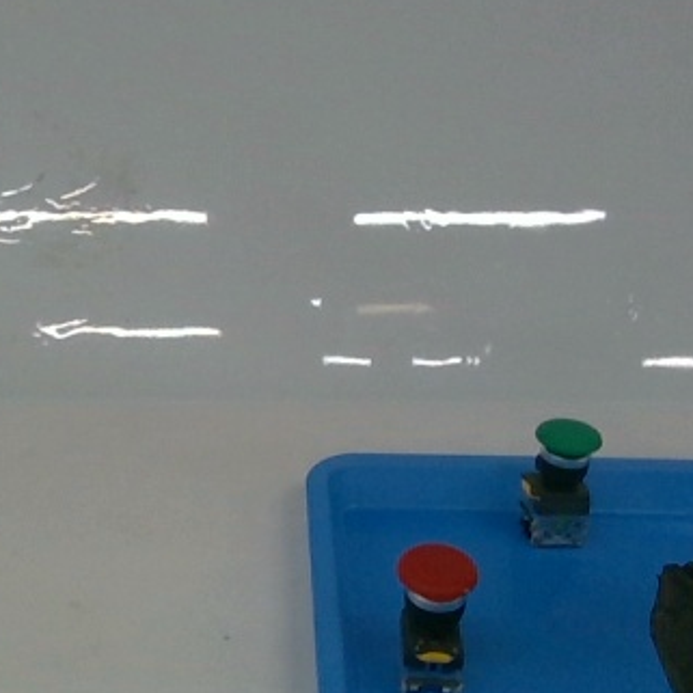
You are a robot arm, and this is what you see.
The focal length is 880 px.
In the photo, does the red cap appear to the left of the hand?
Nope.
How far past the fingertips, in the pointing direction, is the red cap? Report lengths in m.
About 0.241 m.
